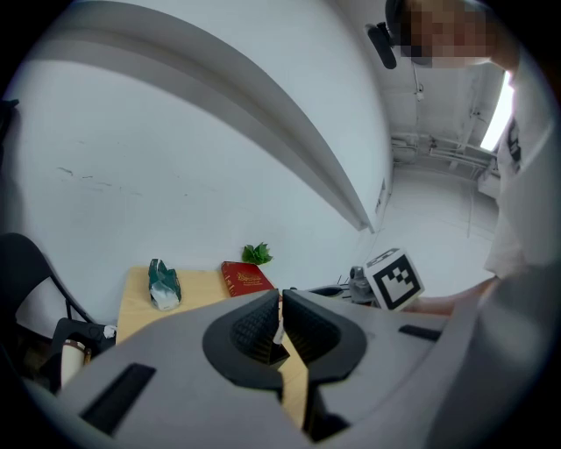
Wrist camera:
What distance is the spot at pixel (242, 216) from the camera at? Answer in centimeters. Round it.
59 cm
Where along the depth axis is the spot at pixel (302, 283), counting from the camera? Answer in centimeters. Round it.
118 cm
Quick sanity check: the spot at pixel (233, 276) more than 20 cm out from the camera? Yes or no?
yes
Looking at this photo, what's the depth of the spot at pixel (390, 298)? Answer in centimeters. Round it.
12 cm
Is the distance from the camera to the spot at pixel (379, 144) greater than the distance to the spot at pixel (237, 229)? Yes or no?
yes
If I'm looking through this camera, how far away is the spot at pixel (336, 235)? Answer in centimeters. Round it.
135 cm
